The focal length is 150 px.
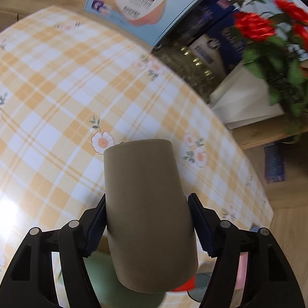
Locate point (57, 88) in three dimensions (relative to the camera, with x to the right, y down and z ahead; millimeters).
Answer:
(-132, -93, 155)

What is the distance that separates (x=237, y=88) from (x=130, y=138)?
0.272 m

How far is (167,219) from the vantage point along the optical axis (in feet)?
0.265

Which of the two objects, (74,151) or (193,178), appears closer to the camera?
(74,151)

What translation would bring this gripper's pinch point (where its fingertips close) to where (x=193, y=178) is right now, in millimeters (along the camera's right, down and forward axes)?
(73, 5, 117)

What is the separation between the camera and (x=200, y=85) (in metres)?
0.383

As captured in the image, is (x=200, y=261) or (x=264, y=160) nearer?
(x=200, y=261)

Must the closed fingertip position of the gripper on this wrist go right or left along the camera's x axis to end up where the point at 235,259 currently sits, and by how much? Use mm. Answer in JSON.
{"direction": "right", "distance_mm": 42}

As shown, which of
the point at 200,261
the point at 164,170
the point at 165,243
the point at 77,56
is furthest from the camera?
the point at 200,261

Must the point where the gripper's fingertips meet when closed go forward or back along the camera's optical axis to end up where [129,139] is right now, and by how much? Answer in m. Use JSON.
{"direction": "forward", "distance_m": 0.069}

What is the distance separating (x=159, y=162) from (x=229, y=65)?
1.725 feet

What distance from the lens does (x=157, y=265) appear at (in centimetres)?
6.5

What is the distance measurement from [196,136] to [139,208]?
22.4 centimetres

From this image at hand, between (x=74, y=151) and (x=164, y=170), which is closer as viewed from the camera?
(x=164, y=170)

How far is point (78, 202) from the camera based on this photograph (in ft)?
0.478

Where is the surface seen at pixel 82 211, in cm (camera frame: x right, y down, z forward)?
(-8.3, 6.7, 14.6)

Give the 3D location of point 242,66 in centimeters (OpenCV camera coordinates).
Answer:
(20.5, -20.5, 24.7)

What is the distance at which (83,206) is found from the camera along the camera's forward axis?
0.485 ft

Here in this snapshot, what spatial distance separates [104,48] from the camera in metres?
0.207

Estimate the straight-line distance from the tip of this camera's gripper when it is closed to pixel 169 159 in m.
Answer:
0.045

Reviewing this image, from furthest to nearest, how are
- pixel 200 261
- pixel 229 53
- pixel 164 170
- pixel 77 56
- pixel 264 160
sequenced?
pixel 264 160, pixel 229 53, pixel 200 261, pixel 77 56, pixel 164 170

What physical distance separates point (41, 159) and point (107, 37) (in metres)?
0.265

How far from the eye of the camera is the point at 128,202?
3.32 inches

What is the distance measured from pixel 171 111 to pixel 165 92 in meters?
0.040

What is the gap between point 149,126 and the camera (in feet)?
0.727

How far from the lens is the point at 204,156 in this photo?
277mm

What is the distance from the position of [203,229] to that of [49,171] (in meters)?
0.163
